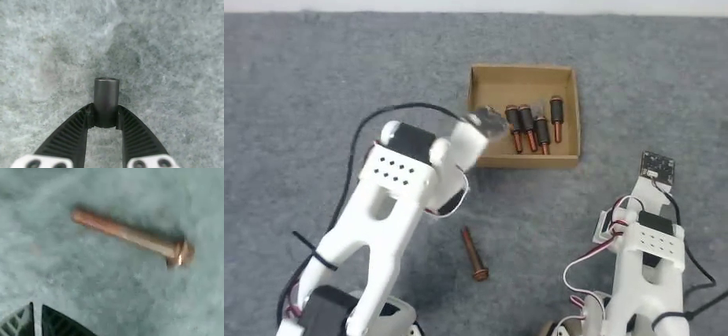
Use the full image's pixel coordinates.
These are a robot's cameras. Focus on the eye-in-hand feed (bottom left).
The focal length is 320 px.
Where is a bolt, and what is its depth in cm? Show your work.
Position in the image: (131, 237)
Edges: (87, 226), (192, 258)
Span in the image = sqrt((192 - 87)**2 + (258 - 226)**2) = 110 px
Physical span ~ 6.9 cm
Distance from the camera = focal length * physical span / span in the image = 320 * 6.9 / 110 = 20.1 cm
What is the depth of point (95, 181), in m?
0.19
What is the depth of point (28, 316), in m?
0.12
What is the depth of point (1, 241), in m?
0.20
